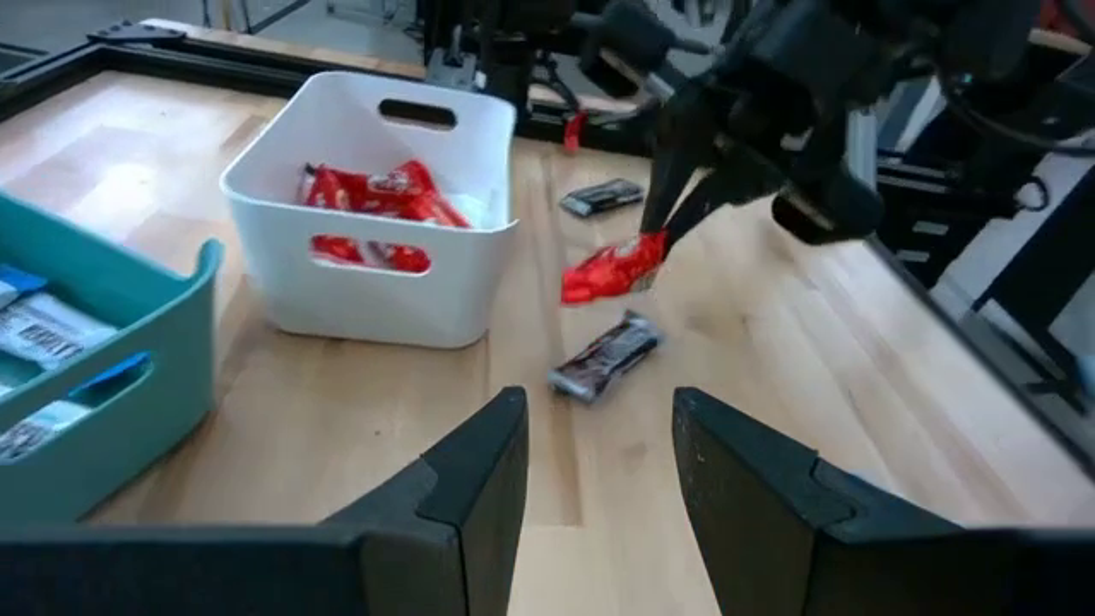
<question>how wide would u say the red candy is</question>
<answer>Close to 0.024 meters.</answer>
